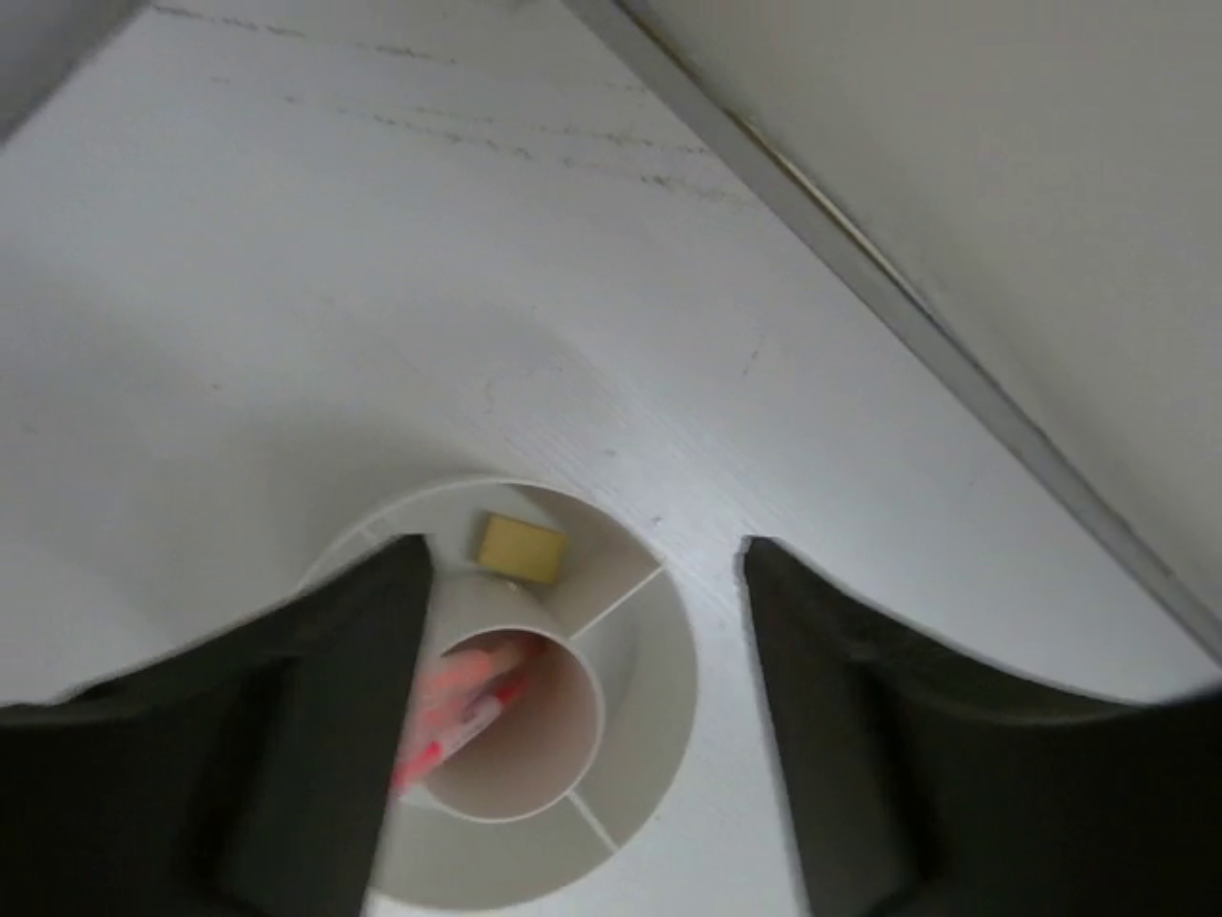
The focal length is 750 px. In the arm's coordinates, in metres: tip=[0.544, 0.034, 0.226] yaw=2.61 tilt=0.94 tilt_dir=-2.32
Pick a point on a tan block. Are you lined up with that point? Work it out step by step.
Tan block: pixel (520, 547)
Going straight down, the gripper lands at: (487, 517)
Offset right in the image ≈ 0.014 m
Offset up in the image ≈ -0.012 m
Image right, in the arm's axes = (cos(yaw), sin(yaw)) = (cos(2.61), sin(2.61)) = (-0.862, 0.507)
Image up, in the arm's axes = (-sin(yaw), cos(yaw)) = (-0.507, -0.862)
Move = offset right × image right + offset up × image up = 0.014 × (-0.862, 0.507) + (-0.012) × (-0.507, -0.862) = (-0.006, 0.017) m
Goal = tip + move = (0.544, 0.034) + (-0.006, 0.017) = (0.538, 0.051) m
Length of the move = √((-0.006)² + 0.017²) = 0.018 m
Lined up (within 0.02 m)? 0.018 < 0.02, so yes
